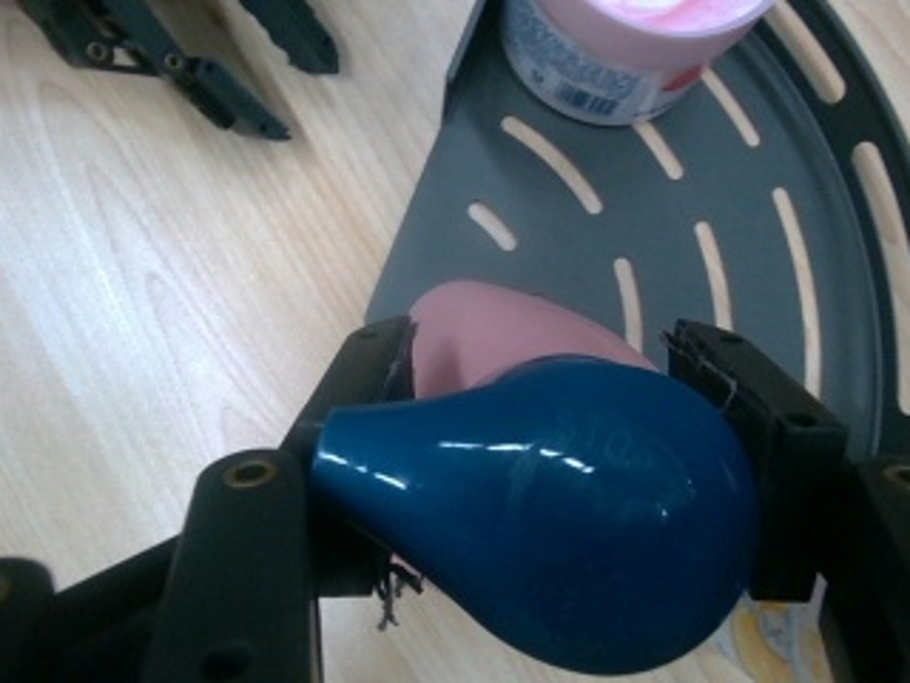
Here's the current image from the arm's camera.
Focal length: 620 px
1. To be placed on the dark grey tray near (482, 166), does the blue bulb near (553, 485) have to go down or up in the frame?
Up
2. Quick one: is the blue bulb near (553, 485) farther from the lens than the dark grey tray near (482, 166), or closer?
Closer
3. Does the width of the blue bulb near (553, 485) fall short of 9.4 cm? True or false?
True
